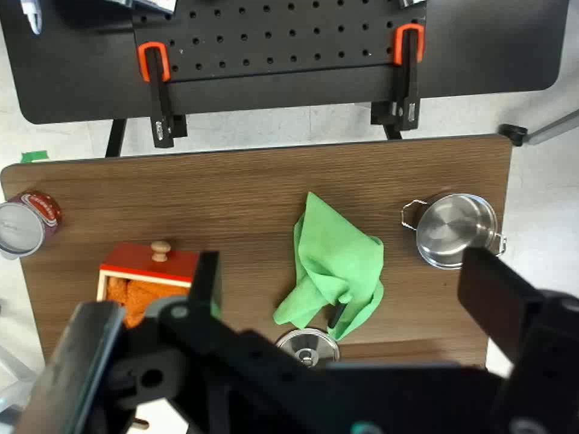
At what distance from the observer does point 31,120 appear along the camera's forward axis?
0.492 metres

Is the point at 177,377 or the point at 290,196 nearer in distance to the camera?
the point at 177,377

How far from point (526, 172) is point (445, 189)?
849 mm

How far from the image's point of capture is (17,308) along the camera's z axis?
1.390 meters

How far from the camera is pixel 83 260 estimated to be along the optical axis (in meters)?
0.575

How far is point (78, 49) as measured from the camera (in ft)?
1.547

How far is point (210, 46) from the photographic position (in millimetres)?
470

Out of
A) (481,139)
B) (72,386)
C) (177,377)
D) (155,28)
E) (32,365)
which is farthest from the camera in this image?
(32,365)

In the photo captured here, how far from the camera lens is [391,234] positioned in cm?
58.3

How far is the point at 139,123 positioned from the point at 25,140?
33.1cm

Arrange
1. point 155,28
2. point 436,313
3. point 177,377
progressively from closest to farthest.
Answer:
point 177,377 < point 155,28 < point 436,313

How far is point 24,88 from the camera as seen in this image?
481 millimetres

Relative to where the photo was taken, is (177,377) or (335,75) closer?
(177,377)

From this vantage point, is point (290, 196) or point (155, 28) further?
point (290, 196)

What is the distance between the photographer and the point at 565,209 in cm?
131.0

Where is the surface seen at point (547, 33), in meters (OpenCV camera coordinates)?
(0.281, -0.201, 0.498)

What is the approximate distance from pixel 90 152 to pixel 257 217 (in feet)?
2.842

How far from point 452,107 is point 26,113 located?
41.09 inches

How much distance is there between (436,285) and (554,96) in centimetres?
88.8

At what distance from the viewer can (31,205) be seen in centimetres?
50.6

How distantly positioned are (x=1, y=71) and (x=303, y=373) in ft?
4.525

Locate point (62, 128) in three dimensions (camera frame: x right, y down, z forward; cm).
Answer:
(-63.6, -24.7, 121.1)

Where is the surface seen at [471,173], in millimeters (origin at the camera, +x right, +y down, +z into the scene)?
(226, -54, 563)
